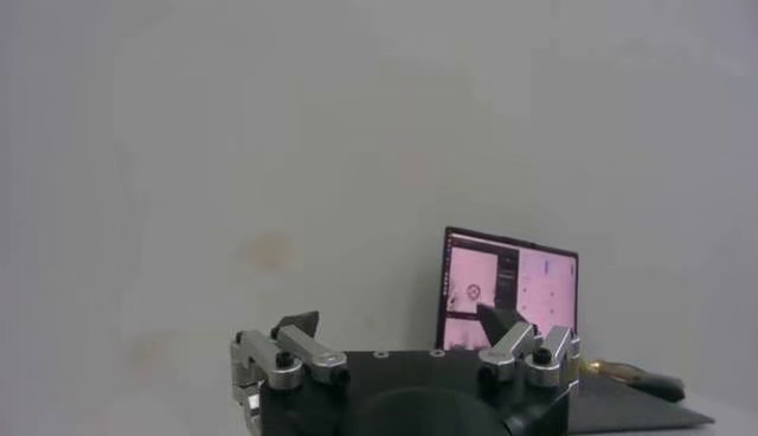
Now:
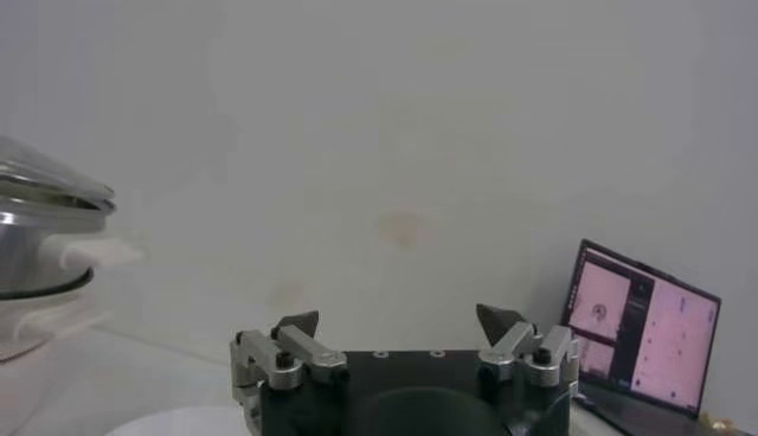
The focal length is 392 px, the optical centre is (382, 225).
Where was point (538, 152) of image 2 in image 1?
[392, 149]
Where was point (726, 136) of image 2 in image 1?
[558, 108]
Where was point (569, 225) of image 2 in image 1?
[435, 214]
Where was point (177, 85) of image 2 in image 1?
out of view
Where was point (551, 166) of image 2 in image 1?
[407, 160]
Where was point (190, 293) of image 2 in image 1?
[21, 377]
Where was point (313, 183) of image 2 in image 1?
[156, 222]
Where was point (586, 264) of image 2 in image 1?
[454, 250]
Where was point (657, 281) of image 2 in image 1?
[521, 250]
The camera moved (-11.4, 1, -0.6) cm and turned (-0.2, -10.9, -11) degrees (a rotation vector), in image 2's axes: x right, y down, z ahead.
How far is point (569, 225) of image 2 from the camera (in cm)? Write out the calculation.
Match in image 1: (435, 214)
Lens distortion: small
With the camera's turn undone = (435, 214) rotated by (0.2, 10.9, 11) degrees = (515, 230)
Shift in x = 515 - 569 = -54 px
Pixels from centre = 515 - 382 = 133 px
Depth = (focal length * move right - pixels from centre * move ahead) / shift = (392 * (-11.4) - 133 * (-0.6)) / (-54) = (-4468.8 - (-79.8)) / (-54) = -4389 / (-54) = 81.3 cm
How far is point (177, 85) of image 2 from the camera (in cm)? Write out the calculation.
Match in image 1: out of view, so can't triangulate
Depth by eye ≈ 65.8 cm
